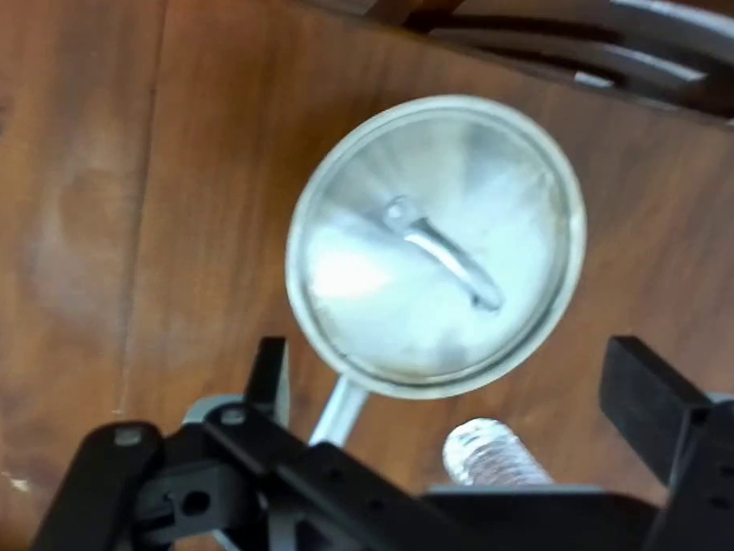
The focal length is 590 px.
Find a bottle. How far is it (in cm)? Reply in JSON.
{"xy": [487, 457], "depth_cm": 46.9}
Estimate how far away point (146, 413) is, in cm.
45.3
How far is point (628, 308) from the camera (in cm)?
51.7
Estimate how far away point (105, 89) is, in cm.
36.9
